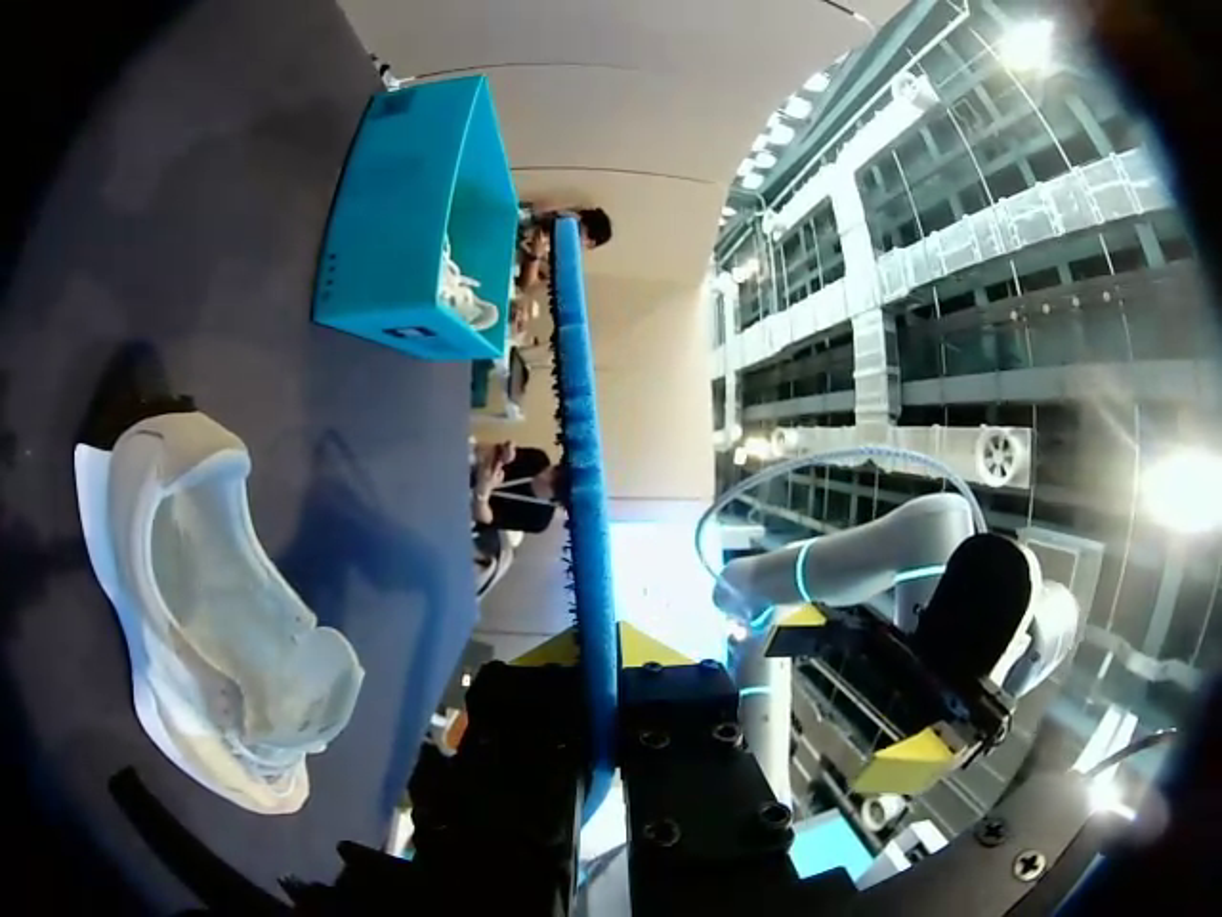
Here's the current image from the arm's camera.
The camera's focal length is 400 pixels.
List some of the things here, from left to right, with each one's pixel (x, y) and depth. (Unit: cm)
- blue box: [426, 163], 27.7 cm
- white shoe: [457, 291], 47.3 cm

